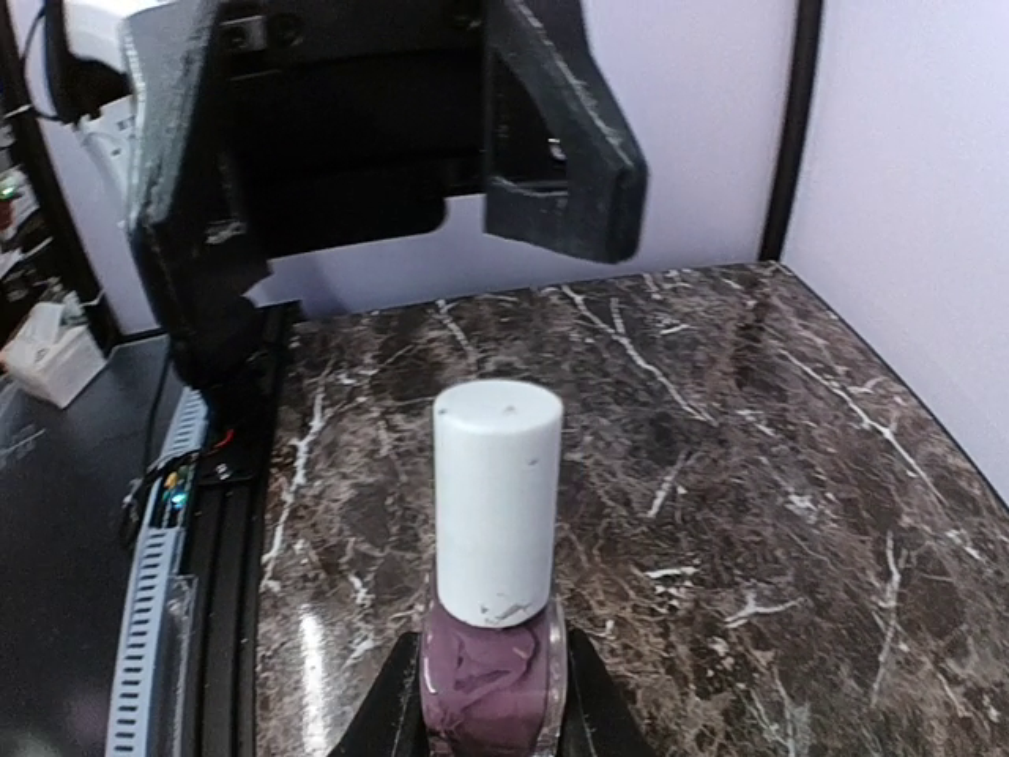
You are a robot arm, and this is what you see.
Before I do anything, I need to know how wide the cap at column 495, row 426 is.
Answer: 1.5 cm.
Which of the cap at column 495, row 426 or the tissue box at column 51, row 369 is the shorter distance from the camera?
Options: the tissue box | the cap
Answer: the cap
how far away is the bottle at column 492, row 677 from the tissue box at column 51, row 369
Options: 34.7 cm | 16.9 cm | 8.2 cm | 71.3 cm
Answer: 71.3 cm
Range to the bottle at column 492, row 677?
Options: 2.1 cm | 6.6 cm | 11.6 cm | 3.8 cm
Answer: 6.6 cm
